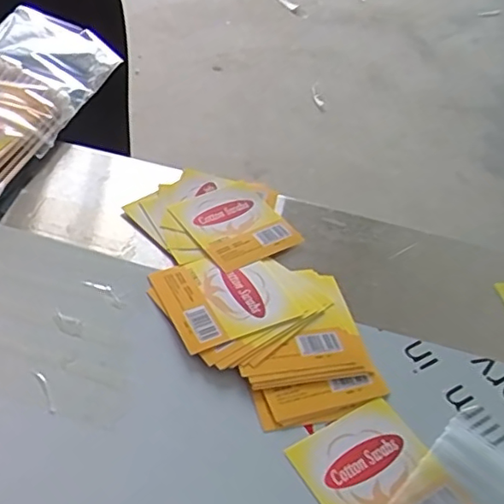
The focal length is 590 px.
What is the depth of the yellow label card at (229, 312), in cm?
21.3
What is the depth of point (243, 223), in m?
0.239
